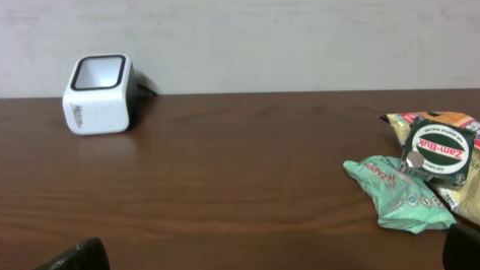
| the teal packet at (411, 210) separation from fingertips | 25.3 centimetres. |
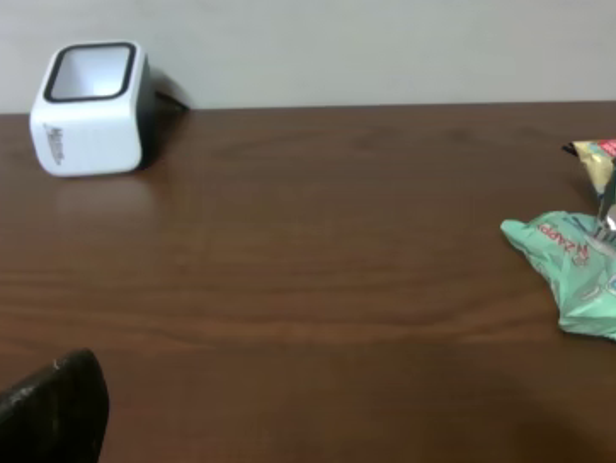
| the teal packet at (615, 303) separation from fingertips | 25.3 centimetres. |
